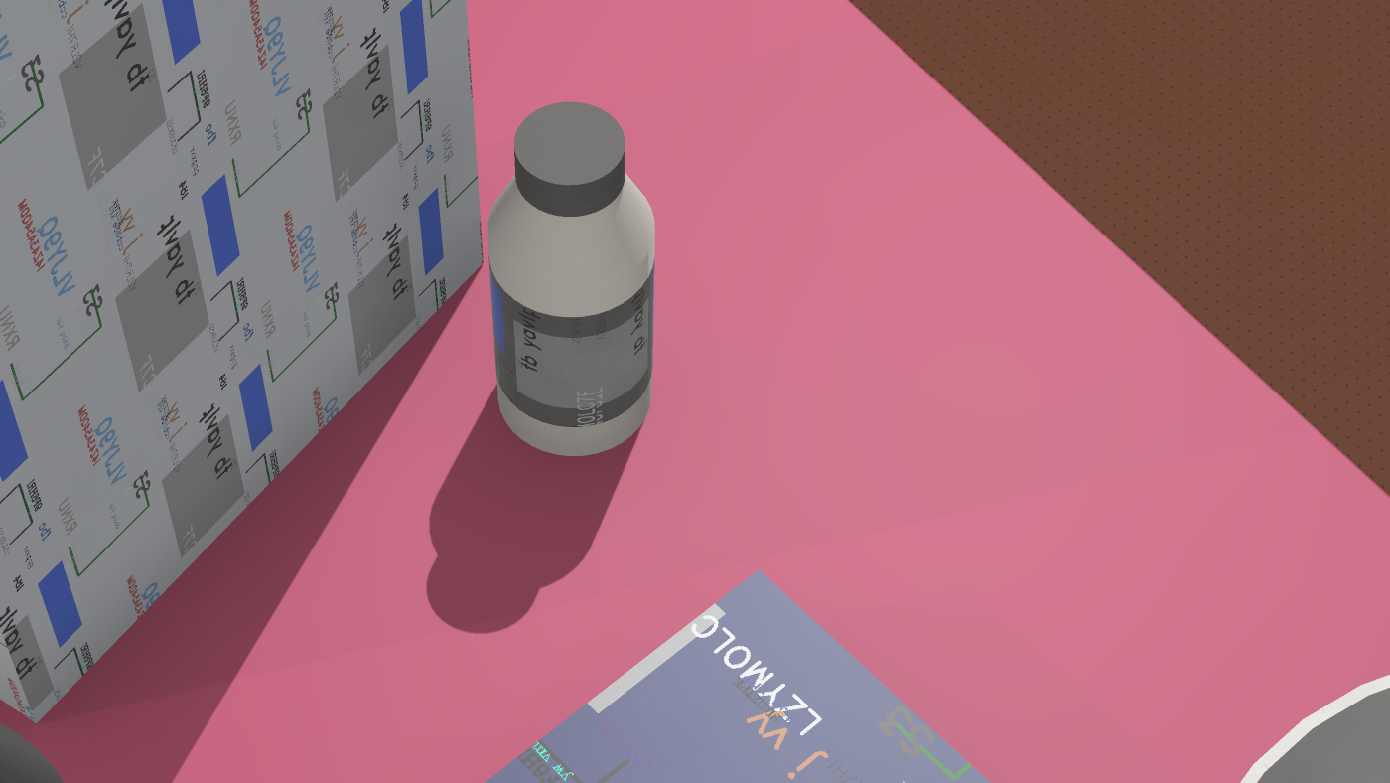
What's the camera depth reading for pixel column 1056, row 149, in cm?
189.4
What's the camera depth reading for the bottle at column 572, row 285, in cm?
69.7
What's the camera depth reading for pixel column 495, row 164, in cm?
82.9
